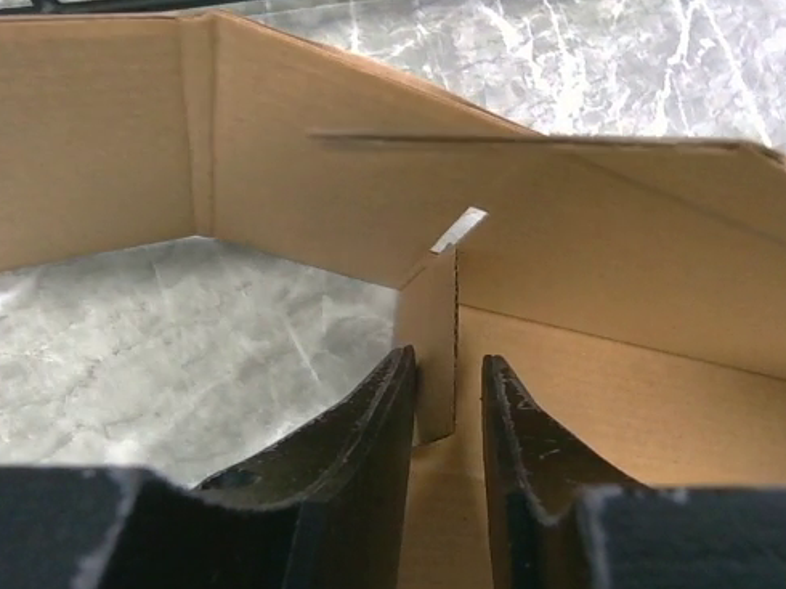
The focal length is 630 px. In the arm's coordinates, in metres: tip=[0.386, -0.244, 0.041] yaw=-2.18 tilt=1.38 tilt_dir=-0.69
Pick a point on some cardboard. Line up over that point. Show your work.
Cardboard: at (727, 318)
Where the gripper would land: (449, 369)
Offset right in the image ≈ 0.071 m
Offset up in the image ≈ 0.019 m
Image right, in the arm's axes = (cos(yaw), sin(yaw)) = (cos(-2.18), sin(-2.18)) = (-0.572, -0.820)
Image up, in the arm's axes = (-sin(yaw), cos(yaw)) = (0.820, -0.572)
Move = offset right × image right + offset up × image up = 0.071 × (-0.572, -0.820) + 0.019 × (0.820, -0.572) = (-0.025, -0.069) m
Target = tip + move = (0.386, -0.244) + (-0.025, -0.069) = (0.361, -0.313) m
Distance to move = √((-0.025)² + (-0.069)²) = 0.073 m
Lined up to begin with (within 0.02 m)? 0.073 ≥ 0.02, so no
